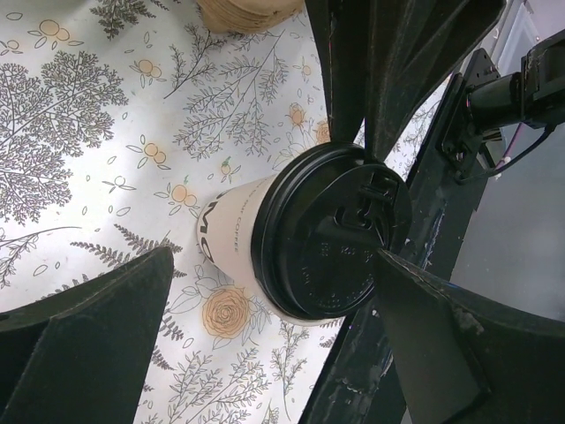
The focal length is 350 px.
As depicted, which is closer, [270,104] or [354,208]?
[354,208]

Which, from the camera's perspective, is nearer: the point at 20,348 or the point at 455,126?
the point at 20,348

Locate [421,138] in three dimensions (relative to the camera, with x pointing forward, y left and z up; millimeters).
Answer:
(416, -176, 93)

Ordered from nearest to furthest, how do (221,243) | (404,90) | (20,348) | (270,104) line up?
(20,348) < (404,90) < (221,243) < (270,104)

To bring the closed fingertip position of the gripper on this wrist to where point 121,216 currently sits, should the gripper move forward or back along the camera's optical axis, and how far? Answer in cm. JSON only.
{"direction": "forward", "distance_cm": 8.5}

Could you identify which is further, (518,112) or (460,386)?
(518,112)

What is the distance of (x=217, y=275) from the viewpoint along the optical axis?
0.269 metres

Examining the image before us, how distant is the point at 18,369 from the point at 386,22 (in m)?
0.143

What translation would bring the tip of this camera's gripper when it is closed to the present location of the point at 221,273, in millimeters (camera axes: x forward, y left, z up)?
(121, 41, -27)

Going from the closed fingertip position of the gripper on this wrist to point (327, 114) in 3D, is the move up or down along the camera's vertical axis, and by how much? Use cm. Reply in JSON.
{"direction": "up", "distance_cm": 6.5}

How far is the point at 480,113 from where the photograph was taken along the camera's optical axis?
0.446 m

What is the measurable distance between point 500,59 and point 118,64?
569 mm

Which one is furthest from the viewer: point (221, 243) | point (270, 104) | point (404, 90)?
point (270, 104)

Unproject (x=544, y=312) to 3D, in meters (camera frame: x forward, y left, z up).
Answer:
(0.570, -0.448, -0.162)

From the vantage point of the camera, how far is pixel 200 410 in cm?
25.5

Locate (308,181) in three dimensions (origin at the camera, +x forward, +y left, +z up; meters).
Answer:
(0.147, -0.014, 0.014)

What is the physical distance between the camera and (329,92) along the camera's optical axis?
15.5 cm

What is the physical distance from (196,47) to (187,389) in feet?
0.852

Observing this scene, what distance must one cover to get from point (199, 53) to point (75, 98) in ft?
0.326

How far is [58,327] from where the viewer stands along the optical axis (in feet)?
0.237

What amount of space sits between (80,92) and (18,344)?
0.694 feet

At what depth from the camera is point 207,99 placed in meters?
0.273

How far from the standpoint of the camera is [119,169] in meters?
0.236

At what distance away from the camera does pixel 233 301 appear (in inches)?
10.80

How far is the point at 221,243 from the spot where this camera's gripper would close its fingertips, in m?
0.066

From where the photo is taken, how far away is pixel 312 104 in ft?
1.078

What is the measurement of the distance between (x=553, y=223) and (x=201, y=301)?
0.655 metres
